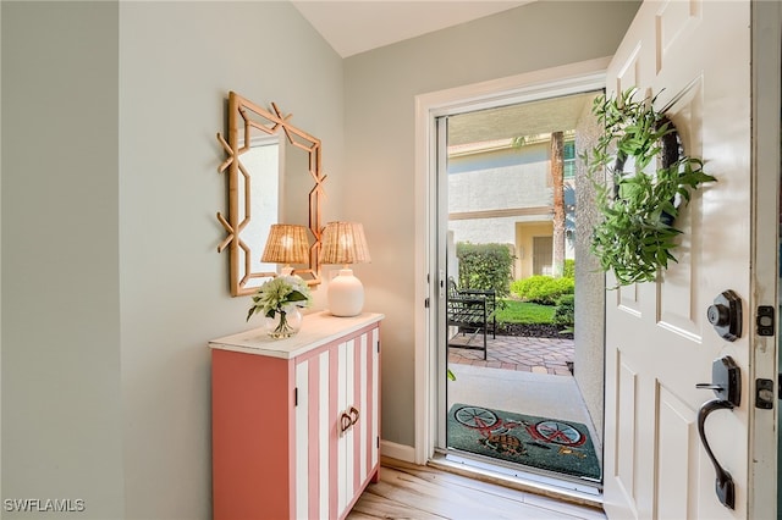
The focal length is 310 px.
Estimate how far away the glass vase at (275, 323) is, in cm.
122.4
